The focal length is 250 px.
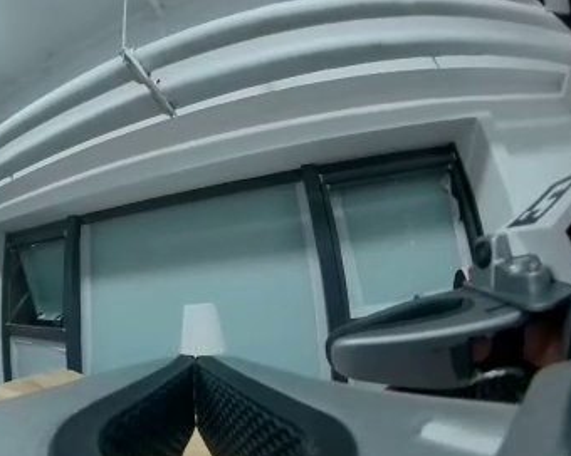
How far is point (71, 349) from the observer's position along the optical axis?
1184 millimetres

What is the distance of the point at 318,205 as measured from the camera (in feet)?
4.686

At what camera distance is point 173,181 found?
1312 mm

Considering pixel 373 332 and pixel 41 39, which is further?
pixel 41 39

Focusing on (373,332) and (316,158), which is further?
(316,158)

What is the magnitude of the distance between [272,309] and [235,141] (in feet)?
2.992

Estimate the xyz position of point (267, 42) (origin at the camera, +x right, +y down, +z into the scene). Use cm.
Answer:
(-2.4, -76.8, 94.4)

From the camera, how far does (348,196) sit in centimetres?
150.5

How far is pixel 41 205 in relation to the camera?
1.169m

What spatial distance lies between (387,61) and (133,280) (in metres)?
1.820

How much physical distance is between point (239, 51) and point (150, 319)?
152.9 centimetres

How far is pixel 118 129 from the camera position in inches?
40.35

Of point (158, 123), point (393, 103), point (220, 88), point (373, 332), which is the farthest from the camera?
point (393, 103)

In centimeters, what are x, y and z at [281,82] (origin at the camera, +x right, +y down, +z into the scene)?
(1.3, -67.4, 112.6)

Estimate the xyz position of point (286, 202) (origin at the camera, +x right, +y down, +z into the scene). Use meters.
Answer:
(0.008, -0.151, 1.514)

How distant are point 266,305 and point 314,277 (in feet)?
1.003

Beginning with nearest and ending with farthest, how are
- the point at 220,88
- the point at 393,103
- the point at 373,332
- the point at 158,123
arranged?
the point at 373,332 → the point at 220,88 → the point at 158,123 → the point at 393,103

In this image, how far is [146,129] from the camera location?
3.669 feet

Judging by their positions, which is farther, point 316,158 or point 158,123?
point 316,158

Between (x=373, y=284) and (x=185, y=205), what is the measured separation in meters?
1.191

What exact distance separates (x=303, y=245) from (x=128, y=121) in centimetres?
112.6

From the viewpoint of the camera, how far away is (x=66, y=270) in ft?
4.287

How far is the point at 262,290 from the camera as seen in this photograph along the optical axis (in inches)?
55.09
